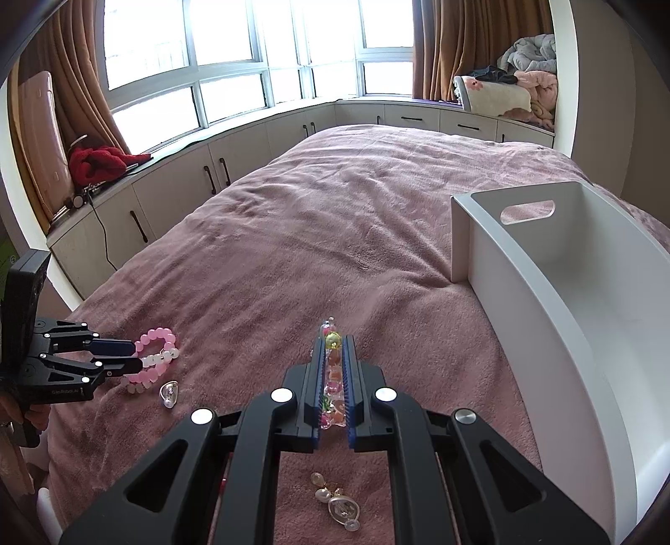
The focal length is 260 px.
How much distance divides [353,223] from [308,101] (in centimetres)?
187.8

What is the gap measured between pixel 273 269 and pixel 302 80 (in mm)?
2526

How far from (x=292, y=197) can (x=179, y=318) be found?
0.247m

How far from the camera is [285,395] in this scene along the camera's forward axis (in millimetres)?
75

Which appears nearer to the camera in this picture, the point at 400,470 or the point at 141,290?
the point at 400,470

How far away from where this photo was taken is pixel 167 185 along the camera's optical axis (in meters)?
0.731

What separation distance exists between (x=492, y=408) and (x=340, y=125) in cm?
181.3

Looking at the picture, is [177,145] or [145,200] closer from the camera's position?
[145,200]

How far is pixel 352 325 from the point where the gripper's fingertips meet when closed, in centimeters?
8.8

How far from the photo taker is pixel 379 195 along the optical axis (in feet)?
1.197

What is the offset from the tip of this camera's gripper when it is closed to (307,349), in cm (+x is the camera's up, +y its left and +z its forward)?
(-2.2, 2.3, 7.6)

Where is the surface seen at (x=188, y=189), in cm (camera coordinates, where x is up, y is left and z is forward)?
(33.7, 55.3, 81.8)

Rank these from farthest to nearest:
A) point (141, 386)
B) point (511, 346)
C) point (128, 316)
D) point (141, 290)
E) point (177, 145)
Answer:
point (177, 145) → point (141, 290) → point (128, 316) → point (141, 386) → point (511, 346)

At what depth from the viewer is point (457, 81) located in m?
1.033

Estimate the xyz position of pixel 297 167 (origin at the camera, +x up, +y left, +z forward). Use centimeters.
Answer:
(23.5, 7.8, 50.2)

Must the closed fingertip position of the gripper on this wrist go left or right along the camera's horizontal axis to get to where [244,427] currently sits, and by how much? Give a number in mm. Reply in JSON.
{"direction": "left", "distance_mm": 25}

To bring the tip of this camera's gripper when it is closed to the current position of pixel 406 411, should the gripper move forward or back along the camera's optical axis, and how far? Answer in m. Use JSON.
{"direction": "back", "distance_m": 0.064}

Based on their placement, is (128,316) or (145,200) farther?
(145,200)

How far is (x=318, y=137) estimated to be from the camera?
65.2 centimetres

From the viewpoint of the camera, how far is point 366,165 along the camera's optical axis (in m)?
0.462

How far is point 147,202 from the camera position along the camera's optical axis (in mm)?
680

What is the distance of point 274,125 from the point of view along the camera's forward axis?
1097 mm

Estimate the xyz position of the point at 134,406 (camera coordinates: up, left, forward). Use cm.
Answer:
(-12.3, 19.4, 16.9)

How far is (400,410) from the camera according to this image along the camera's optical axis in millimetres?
66

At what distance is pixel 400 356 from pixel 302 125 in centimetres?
144.6

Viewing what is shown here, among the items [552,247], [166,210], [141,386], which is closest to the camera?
[141,386]

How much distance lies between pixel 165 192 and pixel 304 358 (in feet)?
2.842
